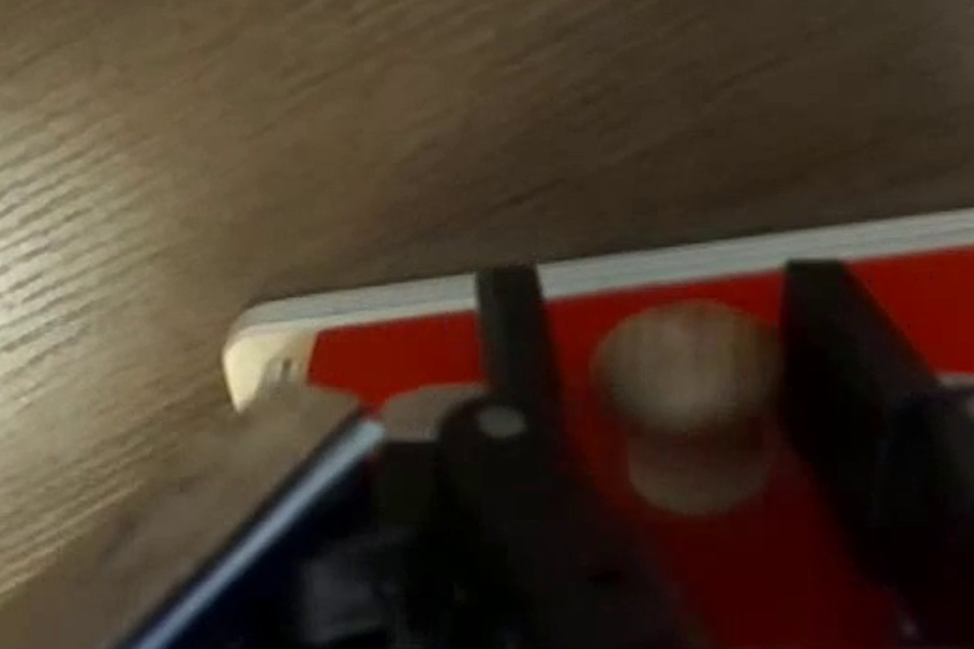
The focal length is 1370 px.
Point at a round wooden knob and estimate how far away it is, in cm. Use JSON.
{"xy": [685, 369], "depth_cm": 17.0}
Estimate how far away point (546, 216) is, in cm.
21.8
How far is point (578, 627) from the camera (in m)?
0.09
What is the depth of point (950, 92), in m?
0.20
